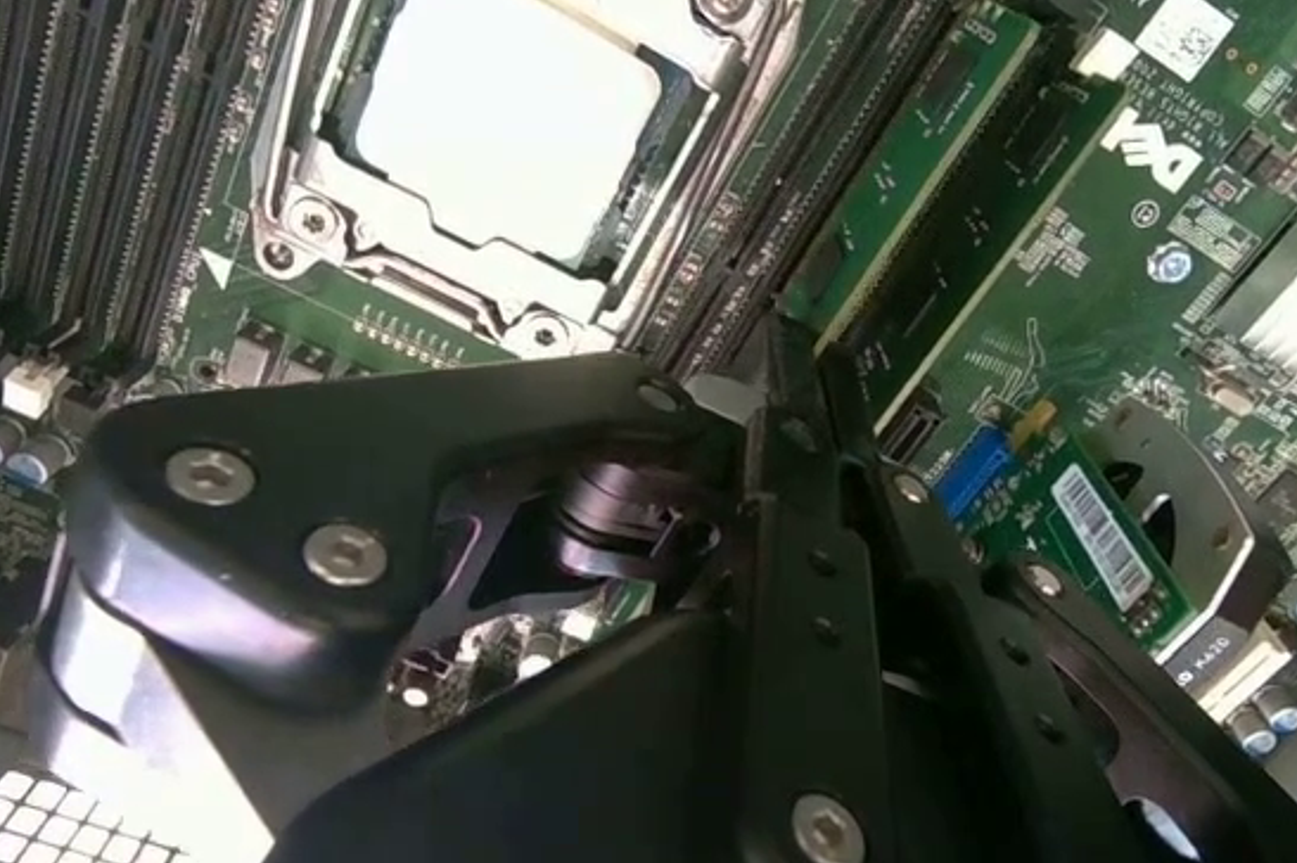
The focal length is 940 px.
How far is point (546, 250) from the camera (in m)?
0.172
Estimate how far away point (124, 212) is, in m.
0.171
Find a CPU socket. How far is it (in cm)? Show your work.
Location: (537, 60)
Edge pixels: (293, 42), (739, 148)
Span in pixels = √((739 - 293)² + (148 - 42)²) = 458 px
True span ≈ 7.7 cm
Distance from the camera = focal length × true span / span in pixels = 940 × 7.7 / 458 = 15.8 cm
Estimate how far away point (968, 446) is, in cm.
19.9
